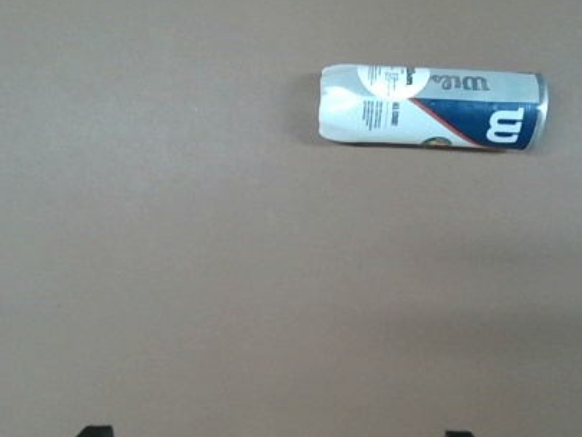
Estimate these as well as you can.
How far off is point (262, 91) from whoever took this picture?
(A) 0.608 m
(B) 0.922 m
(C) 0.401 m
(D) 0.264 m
A
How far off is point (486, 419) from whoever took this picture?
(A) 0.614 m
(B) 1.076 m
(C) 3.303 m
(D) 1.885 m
A
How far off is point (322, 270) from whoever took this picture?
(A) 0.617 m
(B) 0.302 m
A
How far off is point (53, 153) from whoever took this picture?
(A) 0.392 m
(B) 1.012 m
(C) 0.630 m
C
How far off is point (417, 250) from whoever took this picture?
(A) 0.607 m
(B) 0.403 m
A
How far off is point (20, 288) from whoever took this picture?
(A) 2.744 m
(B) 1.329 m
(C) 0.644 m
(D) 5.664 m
C
